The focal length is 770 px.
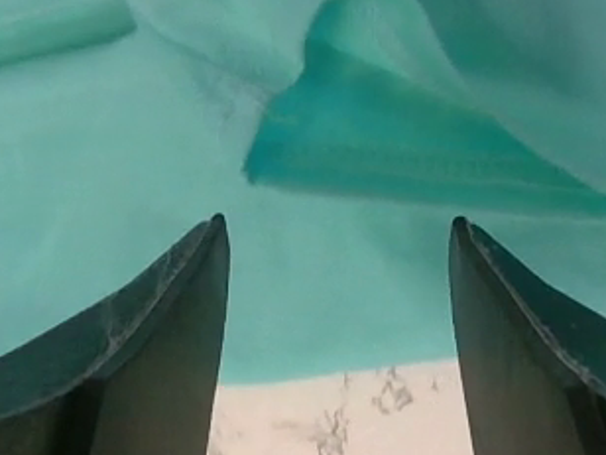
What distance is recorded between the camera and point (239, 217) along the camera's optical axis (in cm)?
22.5

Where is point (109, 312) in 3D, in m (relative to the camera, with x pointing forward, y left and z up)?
(0.103, 0.025, -0.011)

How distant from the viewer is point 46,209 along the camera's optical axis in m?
0.243

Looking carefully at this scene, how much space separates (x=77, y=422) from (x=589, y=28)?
0.156 m

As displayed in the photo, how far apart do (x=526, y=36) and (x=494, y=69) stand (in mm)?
11

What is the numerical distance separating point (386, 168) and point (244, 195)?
0.162ft

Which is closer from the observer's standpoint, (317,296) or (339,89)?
(339,89)

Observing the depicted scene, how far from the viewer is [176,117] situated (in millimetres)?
220

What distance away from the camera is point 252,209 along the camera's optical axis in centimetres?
22.3

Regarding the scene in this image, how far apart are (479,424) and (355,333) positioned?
0.106 m

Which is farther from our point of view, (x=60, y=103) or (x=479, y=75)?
(x=60, y=103)

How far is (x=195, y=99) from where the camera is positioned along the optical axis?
0.216 metres

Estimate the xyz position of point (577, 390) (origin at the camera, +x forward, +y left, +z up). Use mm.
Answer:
(73, -26, -15)

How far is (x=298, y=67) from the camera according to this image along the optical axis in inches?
7.67

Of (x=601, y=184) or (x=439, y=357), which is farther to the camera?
(x=439, y=357)

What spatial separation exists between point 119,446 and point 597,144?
14.7 cm

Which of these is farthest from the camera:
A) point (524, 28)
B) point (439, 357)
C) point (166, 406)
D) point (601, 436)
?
point (439, 357)

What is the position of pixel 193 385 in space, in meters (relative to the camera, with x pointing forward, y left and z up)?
(0.118, 0.016, -0.023)

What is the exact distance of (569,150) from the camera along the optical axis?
188 mm

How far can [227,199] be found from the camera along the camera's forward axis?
0.224m

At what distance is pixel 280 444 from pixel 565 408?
0.185 m

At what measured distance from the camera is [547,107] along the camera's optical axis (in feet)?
0.615

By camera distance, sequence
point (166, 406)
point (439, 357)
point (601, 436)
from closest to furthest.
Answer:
point (601, 436) < point (166, 406) < point (439, 357)
